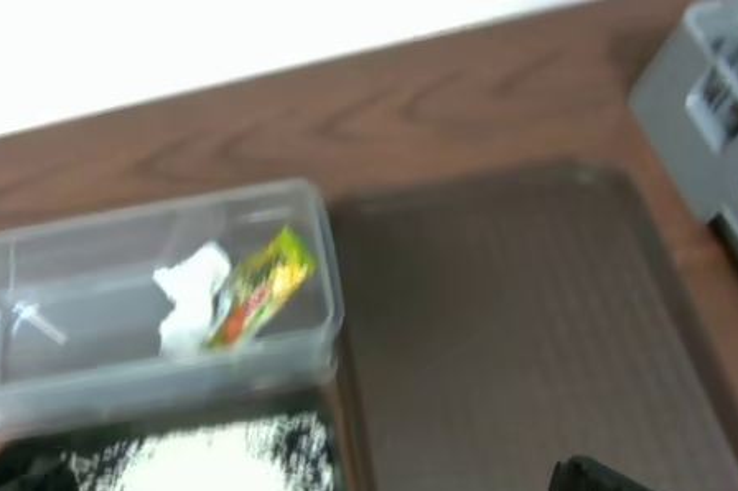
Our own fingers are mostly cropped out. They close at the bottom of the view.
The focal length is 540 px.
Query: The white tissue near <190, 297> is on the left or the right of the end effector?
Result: Left
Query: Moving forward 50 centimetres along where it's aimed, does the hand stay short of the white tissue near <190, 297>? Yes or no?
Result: No
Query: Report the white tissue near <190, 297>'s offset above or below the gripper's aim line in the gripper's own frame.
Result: 13.3 centimetres down
